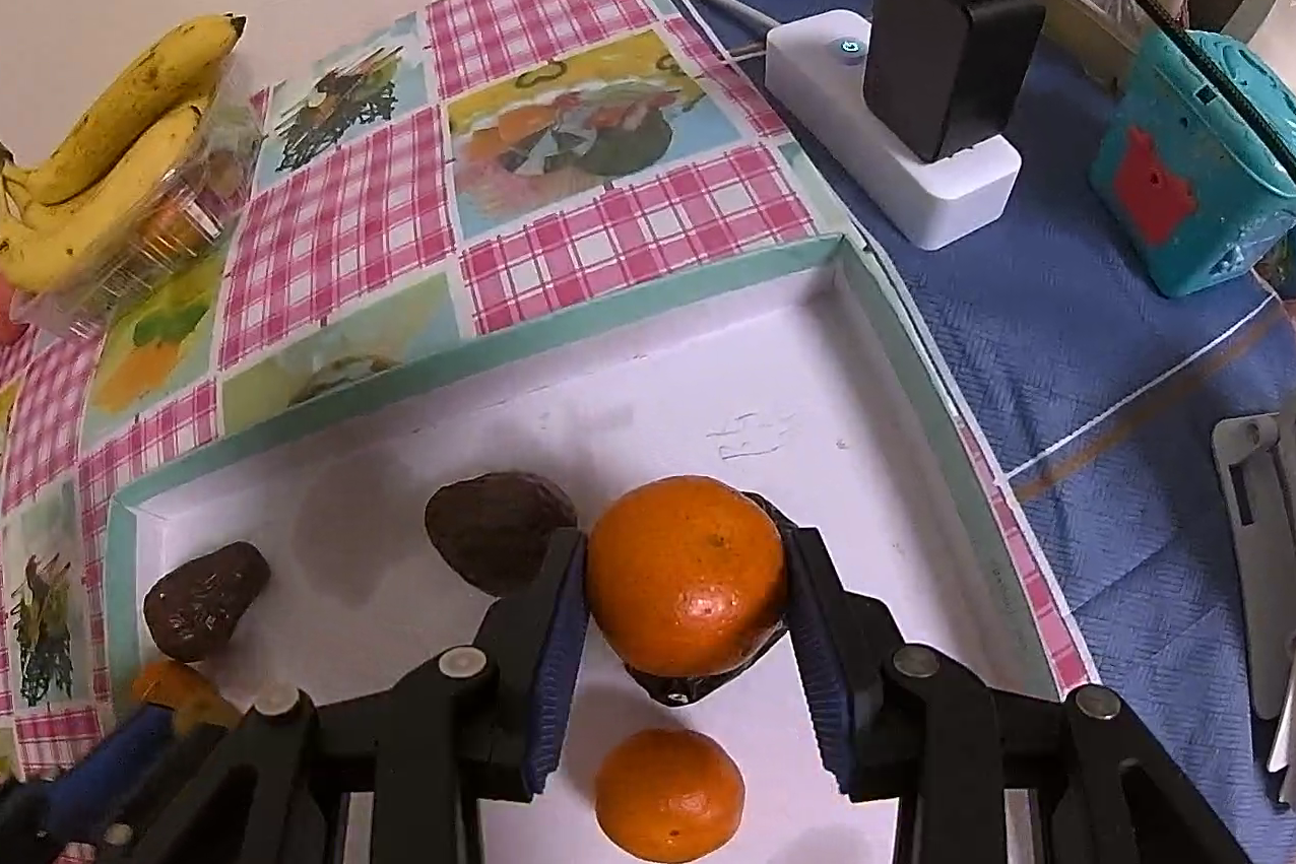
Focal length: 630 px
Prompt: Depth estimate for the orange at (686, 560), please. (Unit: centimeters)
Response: 10 cm

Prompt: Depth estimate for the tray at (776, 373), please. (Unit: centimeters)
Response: 19 cm

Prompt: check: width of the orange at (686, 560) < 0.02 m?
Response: no

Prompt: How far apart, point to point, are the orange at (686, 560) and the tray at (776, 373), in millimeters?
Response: 103 mm

